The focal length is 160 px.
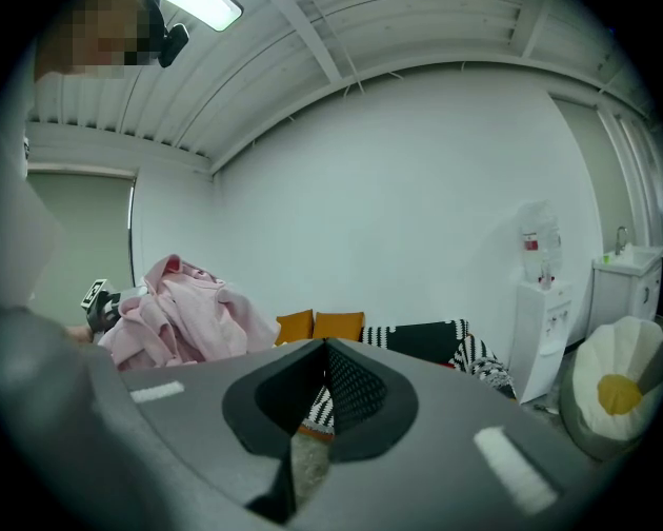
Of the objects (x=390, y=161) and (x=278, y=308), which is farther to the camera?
(x=278, y=308)

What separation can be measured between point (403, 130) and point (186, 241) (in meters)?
2.83

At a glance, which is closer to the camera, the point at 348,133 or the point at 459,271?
the point at 459,271

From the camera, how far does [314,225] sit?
153.1 cm

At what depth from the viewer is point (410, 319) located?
1249 millimetres

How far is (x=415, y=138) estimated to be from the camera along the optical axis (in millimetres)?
1080

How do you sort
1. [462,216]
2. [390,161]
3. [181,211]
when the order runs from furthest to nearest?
[181,211]
[390,161]
[462,216]

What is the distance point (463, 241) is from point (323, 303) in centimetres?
134.7

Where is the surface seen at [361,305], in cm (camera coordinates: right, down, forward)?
(27.3, 35.8, 141.1)

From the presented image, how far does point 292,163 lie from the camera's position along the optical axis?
5.134ft

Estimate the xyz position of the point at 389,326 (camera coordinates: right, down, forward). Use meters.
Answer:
(0.514, 0.531, 1.311)

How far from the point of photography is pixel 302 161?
1515 mm

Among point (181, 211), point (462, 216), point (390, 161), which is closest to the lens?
point (462, 216)

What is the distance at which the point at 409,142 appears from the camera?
1.10 metres

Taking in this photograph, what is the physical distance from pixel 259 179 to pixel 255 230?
656mm

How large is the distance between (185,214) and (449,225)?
3078mm

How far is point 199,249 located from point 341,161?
215.7 centimetres

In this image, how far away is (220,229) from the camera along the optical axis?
2.12 meters

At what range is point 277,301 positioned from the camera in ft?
5.85

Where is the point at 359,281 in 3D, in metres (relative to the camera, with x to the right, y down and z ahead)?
(0.249, 0.146, 1.406)

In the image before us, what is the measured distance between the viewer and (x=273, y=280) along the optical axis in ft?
5.86

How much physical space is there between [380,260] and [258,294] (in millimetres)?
1525
